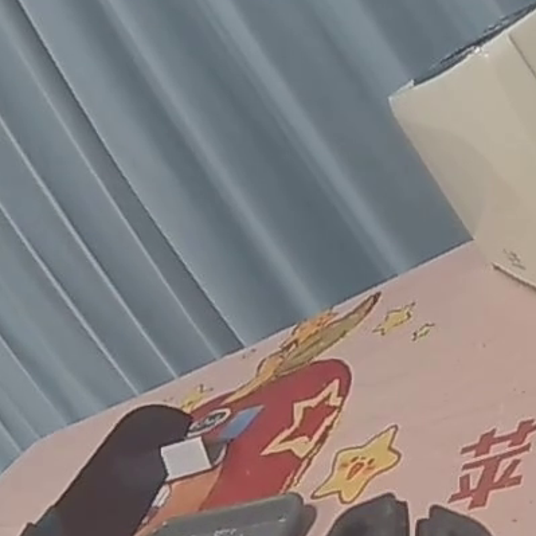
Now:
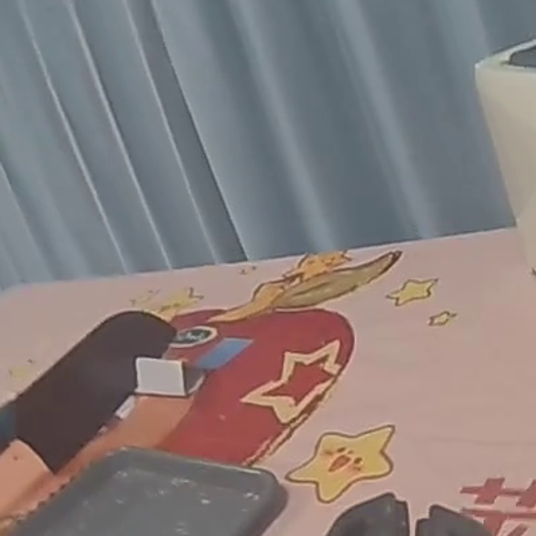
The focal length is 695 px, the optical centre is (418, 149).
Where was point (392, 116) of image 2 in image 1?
[351, 183]
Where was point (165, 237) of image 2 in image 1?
[166, 351]
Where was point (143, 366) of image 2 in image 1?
[167, 452]
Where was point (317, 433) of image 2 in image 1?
[332, 454]
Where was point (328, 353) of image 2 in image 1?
[330, 392]
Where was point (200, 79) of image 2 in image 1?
[165, 200]
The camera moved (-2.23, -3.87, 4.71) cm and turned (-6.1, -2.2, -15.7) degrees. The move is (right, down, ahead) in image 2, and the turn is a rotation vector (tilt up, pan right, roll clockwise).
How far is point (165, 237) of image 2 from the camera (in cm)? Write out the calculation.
Same point in image 1: (166, 351)
Lens distortion: too large to triangulate
Depth: about 149.6 cm
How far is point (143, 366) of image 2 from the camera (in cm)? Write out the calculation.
Same point in image 1: (167, 452)
Lens distortion: too large to triangulate
Depth: about 50.0 cm
